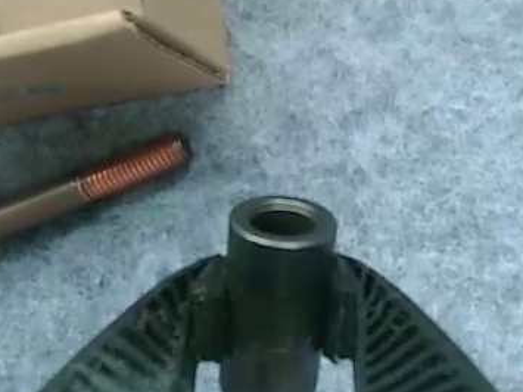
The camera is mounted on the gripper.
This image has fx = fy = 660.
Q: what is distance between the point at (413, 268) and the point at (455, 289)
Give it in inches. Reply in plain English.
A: The real-world distance between the point at (413, 268) and the point at (455, 289) is approximately 0.4 in.
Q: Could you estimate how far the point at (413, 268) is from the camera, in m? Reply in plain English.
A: The depth of the point at (413, 268) is 0.159 m.
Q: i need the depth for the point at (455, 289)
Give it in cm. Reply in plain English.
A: Measured from the camera, the point at (455, 289) is 15.6 cm away.
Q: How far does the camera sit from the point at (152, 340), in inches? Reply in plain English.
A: Along the camera's viewing axis, the point at (152, 340) is 4.0 in out.
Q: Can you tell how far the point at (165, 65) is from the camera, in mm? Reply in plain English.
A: In camera coordinates, the point at (165, 65) has a depth of 154 mm.
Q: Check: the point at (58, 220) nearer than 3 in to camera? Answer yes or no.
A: no
